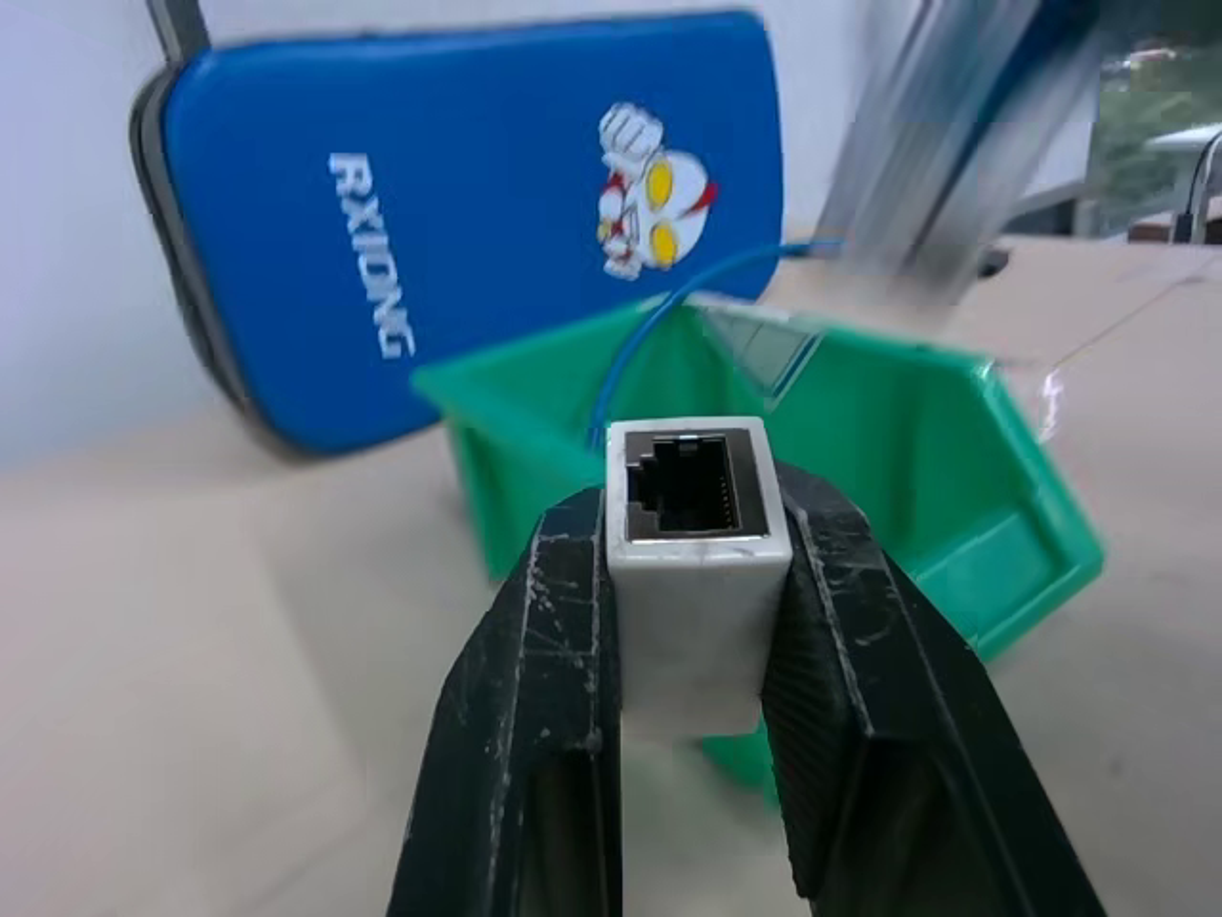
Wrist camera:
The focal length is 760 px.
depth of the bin Approx. 0.211 m
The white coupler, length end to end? Approx. 0.038 m
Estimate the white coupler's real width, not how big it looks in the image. Approx. 0.017 m
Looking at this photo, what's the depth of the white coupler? Approx. 0.073 m
